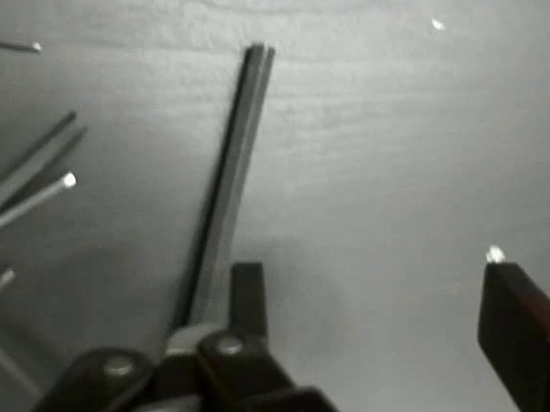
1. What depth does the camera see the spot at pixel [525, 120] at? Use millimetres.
273 millimetres
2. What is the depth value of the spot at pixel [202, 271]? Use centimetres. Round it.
24 centimetres
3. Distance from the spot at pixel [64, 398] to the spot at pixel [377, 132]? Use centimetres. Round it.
18 centimetres
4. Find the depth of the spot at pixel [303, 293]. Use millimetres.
256 millimetres
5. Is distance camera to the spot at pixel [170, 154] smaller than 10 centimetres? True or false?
False
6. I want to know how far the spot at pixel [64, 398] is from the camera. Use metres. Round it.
0.11 metres
